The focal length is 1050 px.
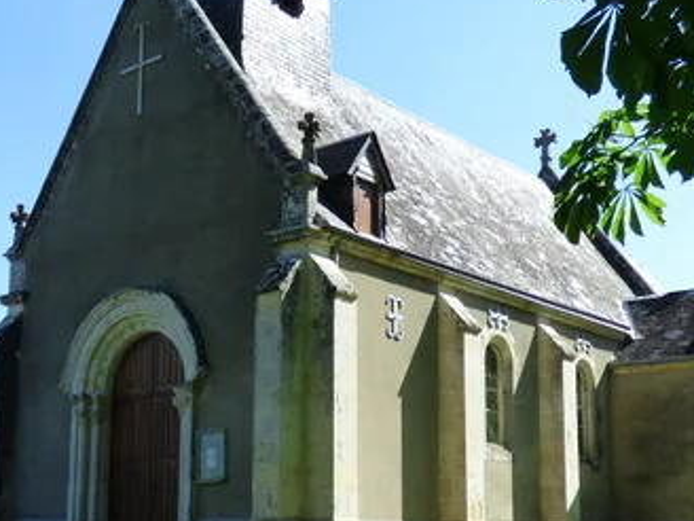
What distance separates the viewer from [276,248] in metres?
17.0

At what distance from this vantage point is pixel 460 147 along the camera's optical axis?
27.2m

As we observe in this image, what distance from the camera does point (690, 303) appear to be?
84.1ft

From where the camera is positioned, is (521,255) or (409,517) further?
(521,255)

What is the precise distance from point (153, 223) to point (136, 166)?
131 cm

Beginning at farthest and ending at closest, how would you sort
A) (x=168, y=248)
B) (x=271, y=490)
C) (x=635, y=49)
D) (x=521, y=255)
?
(x=521, y=255) → (x=168, y=248) → (x=271, y=490) → (x=635, y=49)

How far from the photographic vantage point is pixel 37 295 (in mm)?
21005

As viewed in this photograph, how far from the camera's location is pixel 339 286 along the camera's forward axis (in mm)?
16260

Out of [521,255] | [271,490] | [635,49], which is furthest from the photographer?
[521,255]

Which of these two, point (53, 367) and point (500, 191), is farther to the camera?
point (500, 191)

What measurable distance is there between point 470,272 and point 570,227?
14.5 metres

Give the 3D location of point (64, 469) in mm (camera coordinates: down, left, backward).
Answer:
(3922, 5322, -19289)

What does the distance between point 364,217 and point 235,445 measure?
172 inches

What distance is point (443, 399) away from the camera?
60.6 feet

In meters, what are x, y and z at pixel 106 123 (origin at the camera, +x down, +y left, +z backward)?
(-2.63, 4.68, -20.42)

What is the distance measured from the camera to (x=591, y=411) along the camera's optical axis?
2349 centimetres

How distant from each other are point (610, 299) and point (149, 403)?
12.7 metres

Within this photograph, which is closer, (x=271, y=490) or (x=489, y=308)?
(x=271, y=490)

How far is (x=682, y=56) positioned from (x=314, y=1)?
19.6m

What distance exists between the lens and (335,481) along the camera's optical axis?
51.5ft

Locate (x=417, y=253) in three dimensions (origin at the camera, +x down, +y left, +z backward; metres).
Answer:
(-0.11, -1.23, -18.58)

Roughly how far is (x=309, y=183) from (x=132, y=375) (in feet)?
17.3

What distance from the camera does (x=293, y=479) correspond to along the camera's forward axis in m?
15.8
